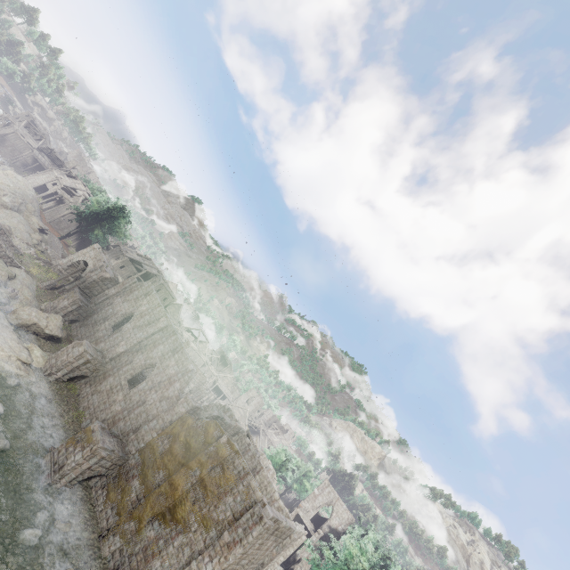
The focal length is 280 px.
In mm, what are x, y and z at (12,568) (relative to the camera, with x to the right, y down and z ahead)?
(-13119, 13678, 13742)

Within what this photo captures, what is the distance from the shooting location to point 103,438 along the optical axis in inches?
788

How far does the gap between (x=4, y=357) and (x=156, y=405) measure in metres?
11.6

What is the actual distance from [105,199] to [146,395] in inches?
1874

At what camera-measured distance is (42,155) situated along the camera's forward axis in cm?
7538

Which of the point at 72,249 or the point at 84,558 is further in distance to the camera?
the point at 72,249

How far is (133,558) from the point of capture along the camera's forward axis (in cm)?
1714

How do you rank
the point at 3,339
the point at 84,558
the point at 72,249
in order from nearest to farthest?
the point at 84,558 → the point at 3,339 → the point at 72,249

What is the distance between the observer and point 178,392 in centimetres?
2416

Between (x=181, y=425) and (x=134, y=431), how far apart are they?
13.0ft

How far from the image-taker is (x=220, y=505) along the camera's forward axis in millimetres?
18234

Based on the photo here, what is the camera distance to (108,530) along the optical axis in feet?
59.7

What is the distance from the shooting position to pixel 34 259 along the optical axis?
36969 millimetres

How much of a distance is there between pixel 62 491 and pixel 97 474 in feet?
6.33

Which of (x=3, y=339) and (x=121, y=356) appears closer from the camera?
(x=3, y=339)

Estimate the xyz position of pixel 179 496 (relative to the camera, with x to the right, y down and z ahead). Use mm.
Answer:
(-6938, 13904, 18734)

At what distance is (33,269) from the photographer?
34812mm

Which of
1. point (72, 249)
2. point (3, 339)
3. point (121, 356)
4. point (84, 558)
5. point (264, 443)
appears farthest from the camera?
point (264, 443)

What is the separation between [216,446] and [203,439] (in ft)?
4.49

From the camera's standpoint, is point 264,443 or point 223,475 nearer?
point 223,475

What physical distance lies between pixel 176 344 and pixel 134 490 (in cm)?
1171

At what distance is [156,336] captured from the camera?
2906 centimetres

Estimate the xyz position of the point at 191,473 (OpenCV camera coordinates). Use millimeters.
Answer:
(-6455, 12940, 19578)
